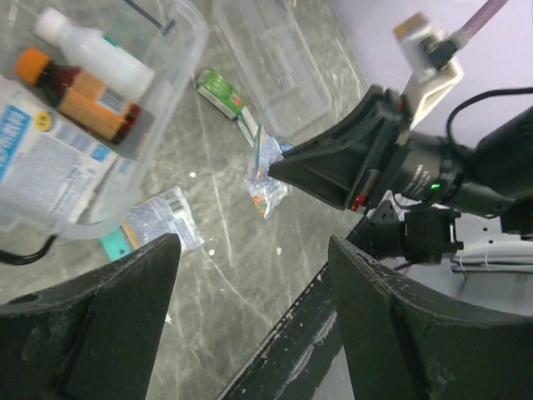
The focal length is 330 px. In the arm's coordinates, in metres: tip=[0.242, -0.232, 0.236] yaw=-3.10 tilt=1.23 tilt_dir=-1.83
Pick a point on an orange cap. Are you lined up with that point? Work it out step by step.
Orange cap: at (32, 62)
Where the gripper would land if it went straight down: (120, 265)
Offset right in the picture ≈ -0.100 m
Offset up in the picture ≈ 0.160 m
Picture right, in the arm's axes = (cos(yaw), sin(yaw)) = (cos(-3.10), sin(-3.10)) = (-0.999, -0.042)
Picture up, in the arm's axes = (-sin(yaw), cos(yaw)) = (0.042, -0.999)
Move = offset right * picture right + offset up * picture up = -0.100 * (-0.999, -0.042) + 0.160 * (0.042, -0.999) = (0.107, -0.156) m
New position = tip + move = (0.242, -0.232) + (0.107, -0.156) = (0.349, -0.388) m
Length of the move = sqrt(0.107^2 + (-0.156)^2) = 0.189 m
Lined up (within 0.02 m)? 0.189 >= 0.02, so no
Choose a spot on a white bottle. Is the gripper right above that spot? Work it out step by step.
White bottle: at (84, 46)
Where the gripper would land if it went straight down: (120, 265)
Offset right in the picture ≈ -0.066 m
Offset up in the picture ≈ 0.190 m
Picture right, in the arm's axes = (cos(yaw), sin(yaw)) = (cos(-3.10), sin(-3.10)) = (-0.999, -0.042)
Picture up, in the arm's axes = (-sin(yaw), cos(yaw)) = (0.042, -0.999)
Move = offset right * picture right + offset up * picture up = -0.066 * (-0.999, -0.042) + 0.190 * (0.042, -0.999) = (0.074, -0.187) m
New position = tip + move = (0.242, -0.232) + (0.074, -0.187) = (0.316, -0.419) m
Length of the move = sqrt(0.074^2 + (-0.187)^2) = 0.201 m
Lined up (within 0.02 m)? 0.201 >= 0.02, so no
